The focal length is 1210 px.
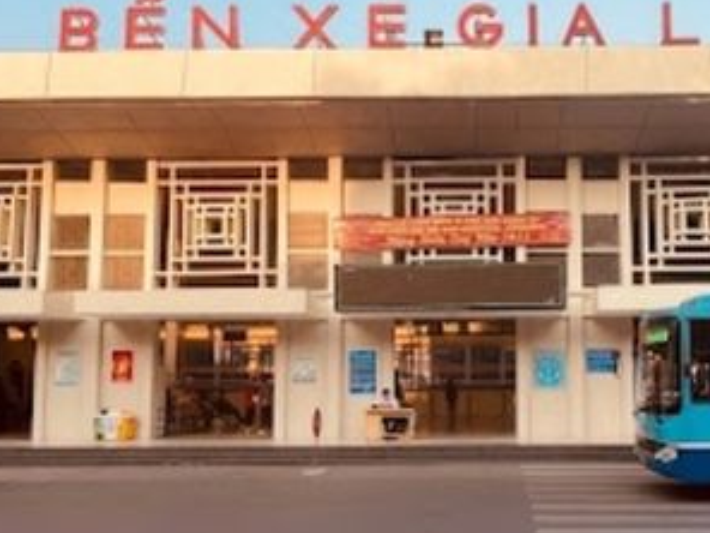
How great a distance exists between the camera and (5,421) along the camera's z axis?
29573 mm

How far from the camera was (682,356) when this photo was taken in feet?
50.4

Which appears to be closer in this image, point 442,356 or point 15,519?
point 15,519

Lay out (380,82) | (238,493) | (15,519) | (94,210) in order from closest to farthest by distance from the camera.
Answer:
(15,519)
(238,493)
(380,82)
(94,210)

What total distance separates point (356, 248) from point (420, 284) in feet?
6.31

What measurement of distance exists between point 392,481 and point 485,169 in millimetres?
9436

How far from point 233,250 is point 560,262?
701 cm

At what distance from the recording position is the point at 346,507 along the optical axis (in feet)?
49.0

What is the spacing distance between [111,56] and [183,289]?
5002mm

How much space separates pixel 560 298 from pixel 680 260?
322 centimetres

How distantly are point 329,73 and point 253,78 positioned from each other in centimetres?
147

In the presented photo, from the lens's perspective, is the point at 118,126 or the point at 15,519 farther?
the point at 118,126

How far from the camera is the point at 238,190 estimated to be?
26.8 metres

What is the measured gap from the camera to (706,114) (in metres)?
22.8

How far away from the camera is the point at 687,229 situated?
25.2 meters

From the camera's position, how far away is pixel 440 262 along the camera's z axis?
24.8m

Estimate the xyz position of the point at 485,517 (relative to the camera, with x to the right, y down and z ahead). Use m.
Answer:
(1.51, 2.85, 13.82)

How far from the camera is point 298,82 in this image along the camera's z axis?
23003 millimetres

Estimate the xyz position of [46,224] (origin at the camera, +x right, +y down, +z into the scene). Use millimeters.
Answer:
(-6554, -930, 26869)

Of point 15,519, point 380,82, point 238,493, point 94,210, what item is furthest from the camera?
point 94,210

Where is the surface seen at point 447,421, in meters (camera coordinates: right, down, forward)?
(2.01, 3.30, 25.97)

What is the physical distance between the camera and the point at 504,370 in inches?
1023
